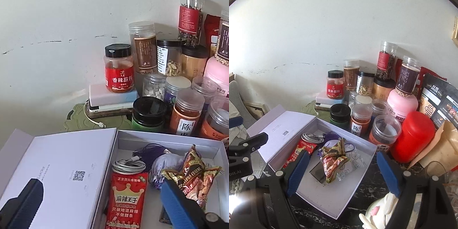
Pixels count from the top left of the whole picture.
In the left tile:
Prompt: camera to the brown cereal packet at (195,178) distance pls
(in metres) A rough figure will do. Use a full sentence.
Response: The camera is separated from the brown cereal packet at (195,178) by 0.23 metres.

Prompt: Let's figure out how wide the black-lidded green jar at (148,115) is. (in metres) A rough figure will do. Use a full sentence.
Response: The true width of the black-lidded green jar at (148,115) is 0.07 metres.

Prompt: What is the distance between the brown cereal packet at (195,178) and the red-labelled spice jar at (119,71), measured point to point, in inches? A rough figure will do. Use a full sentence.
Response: The straight-line distance between the brown cereal packet at (195,178) and the red-labelled spice jar at (119,71) is 11 inches.

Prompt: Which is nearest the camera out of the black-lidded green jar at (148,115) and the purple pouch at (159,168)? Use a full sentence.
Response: Between the black-lidded green jar at (148,115) and the purple pouch at (159,168), the lens is nearest to the purple pouch.

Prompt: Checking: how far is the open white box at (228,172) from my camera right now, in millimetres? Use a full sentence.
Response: Measured from the camera, the open white box at (228,172) is 258 millimetres away.

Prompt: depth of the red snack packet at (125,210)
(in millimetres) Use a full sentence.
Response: The z-distance from the camera to the red snack packet at (125,210) is 262 millimetres.

